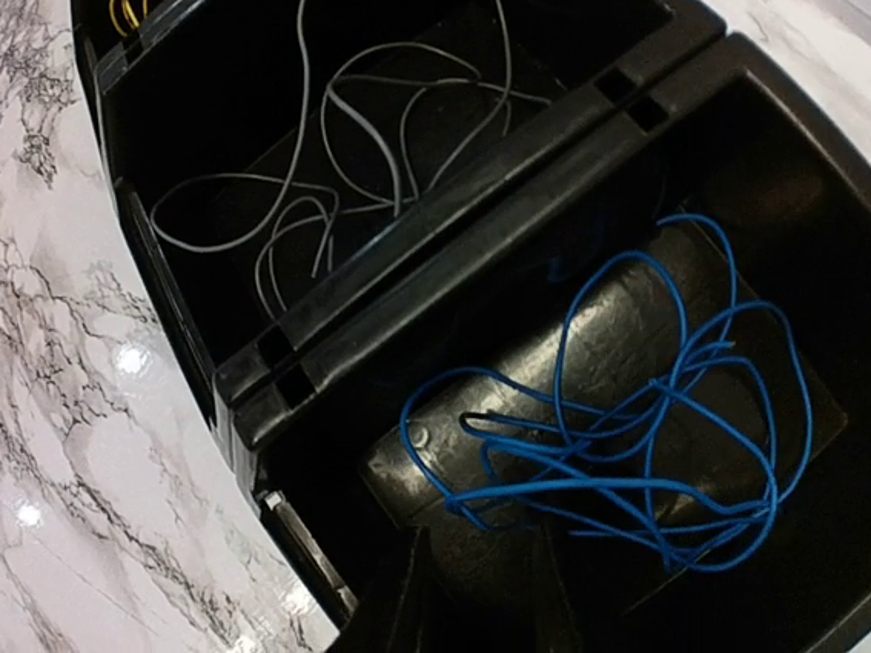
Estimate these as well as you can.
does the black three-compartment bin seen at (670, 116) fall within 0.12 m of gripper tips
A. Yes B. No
A
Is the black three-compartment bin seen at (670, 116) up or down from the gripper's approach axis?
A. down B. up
B
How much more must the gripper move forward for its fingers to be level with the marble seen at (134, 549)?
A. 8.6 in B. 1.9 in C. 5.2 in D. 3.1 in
B
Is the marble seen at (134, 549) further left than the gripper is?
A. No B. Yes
B
